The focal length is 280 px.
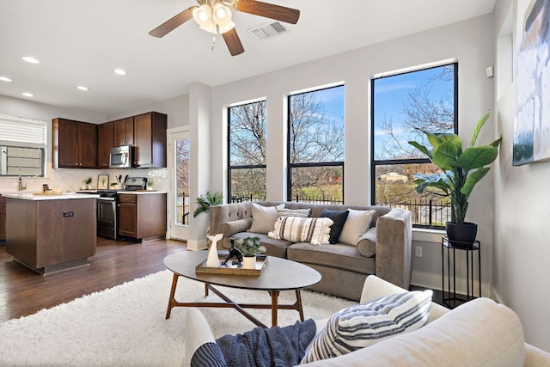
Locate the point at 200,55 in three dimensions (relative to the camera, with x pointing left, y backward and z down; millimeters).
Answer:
(1011, -3783, -1742)

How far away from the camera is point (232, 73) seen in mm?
4453

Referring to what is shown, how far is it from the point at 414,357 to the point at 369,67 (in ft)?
11.8

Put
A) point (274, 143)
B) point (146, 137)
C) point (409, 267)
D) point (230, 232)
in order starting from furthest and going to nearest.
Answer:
1. point (146, 137)
2. point (274, 143)
3. point (230, 232)
4. point (409, 267)

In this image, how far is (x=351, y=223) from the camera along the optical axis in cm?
301

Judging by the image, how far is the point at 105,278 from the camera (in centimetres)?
326

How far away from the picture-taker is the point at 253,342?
1148 mm

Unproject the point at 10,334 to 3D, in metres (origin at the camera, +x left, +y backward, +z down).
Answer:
(1.93, -2.04, 1.11)

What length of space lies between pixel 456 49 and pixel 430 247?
7.14 feet

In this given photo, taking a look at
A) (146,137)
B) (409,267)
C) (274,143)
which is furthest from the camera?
(146,137)

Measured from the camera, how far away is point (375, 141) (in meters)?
3.58

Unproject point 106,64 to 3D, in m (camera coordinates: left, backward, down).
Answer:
(2.45, -4.04, -1.72)

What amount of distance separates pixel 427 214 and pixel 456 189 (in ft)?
2.56

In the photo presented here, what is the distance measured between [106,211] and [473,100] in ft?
20.8

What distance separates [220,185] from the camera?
495cm

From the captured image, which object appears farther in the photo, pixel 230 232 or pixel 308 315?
pixel 230 232

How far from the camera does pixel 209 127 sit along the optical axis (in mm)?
5027

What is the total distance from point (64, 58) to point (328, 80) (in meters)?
3.64

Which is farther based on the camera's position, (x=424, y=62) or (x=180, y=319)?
(x=424, y=62)

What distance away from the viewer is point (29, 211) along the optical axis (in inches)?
136

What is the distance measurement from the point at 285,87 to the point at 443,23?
6.80 ft

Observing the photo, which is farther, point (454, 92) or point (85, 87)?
point (85, 87)

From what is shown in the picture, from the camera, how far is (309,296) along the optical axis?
8.89ft
